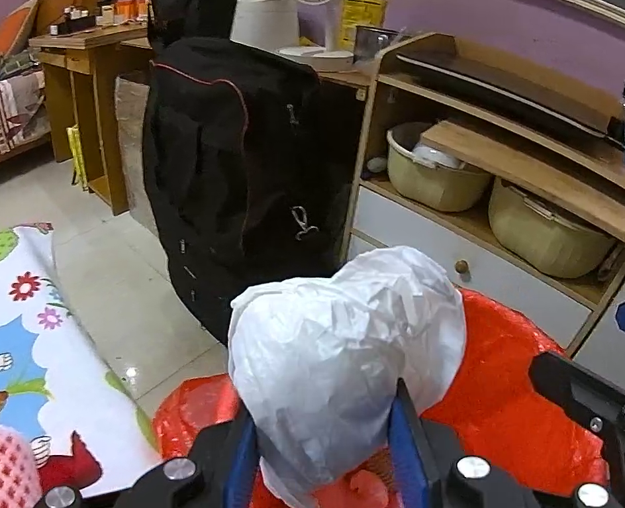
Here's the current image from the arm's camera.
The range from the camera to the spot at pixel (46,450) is 21.1cm.
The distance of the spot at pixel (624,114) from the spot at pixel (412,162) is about 46.9cm.
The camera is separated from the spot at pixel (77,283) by 121.9cm.
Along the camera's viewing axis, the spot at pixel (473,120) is 62.9cm out.
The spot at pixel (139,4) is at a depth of 143.0cm.
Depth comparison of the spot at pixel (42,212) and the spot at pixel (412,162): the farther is the spot at pixel (42,212).
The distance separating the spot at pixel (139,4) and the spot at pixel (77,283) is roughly 120.8cm.
